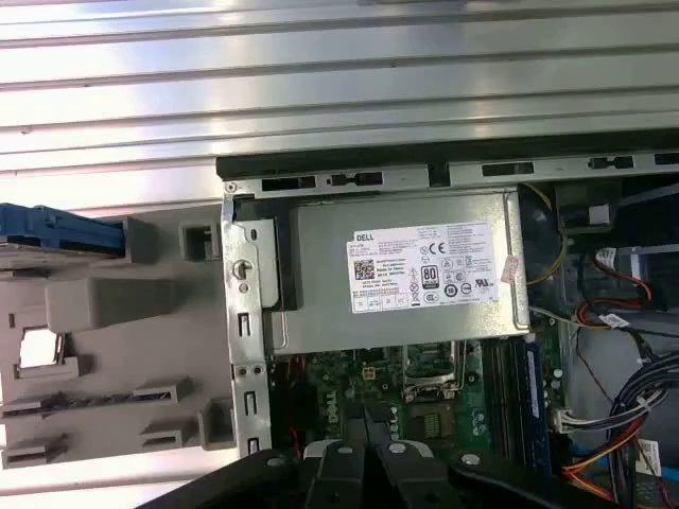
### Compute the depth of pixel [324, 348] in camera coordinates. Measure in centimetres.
21.8 centimetres

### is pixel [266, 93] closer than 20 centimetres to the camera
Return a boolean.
false

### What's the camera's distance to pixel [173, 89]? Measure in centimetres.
38.0 centimetres

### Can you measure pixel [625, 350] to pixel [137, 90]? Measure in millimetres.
504 millimetres

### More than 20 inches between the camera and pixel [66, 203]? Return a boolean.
false

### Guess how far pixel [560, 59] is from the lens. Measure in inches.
15.3 inches

